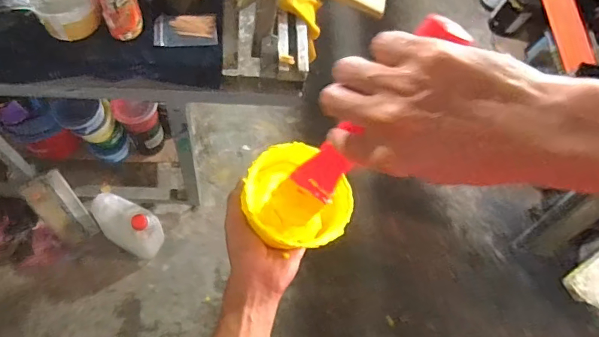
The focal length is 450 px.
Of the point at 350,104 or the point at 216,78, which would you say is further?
the point at 216,78

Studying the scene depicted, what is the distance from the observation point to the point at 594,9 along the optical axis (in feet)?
4.866

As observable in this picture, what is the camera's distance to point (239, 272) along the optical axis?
50.5 centimetres

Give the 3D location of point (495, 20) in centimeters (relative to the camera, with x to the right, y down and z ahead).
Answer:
(61.6, -48.1, 161.2)

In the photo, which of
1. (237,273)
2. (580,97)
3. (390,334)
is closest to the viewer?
(580,97)

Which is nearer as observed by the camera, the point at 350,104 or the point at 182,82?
the point at 350,104

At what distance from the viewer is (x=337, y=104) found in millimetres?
310

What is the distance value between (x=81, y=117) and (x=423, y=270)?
1112 millimetres

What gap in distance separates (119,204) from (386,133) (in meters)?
1.057

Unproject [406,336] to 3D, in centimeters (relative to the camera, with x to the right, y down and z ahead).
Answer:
(30.3, 49.8, 141.2)

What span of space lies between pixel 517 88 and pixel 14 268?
1430 mm

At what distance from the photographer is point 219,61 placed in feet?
2.629

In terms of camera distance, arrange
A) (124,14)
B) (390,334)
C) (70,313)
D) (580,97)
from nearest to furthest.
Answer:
(580,97)
(124,14)
(70,313)
(390,334)

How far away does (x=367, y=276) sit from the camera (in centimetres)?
144.5

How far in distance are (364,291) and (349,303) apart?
0.061 meters

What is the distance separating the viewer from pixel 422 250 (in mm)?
1506

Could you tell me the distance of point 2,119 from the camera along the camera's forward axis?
1.049m

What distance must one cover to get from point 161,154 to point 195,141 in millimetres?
185

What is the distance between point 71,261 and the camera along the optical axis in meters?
1.296

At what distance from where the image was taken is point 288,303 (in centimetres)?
137.4

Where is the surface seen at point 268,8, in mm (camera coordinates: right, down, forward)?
(-50, -241, 683)

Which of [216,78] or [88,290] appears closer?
[216,78]

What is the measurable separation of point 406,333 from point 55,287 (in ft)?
3.512
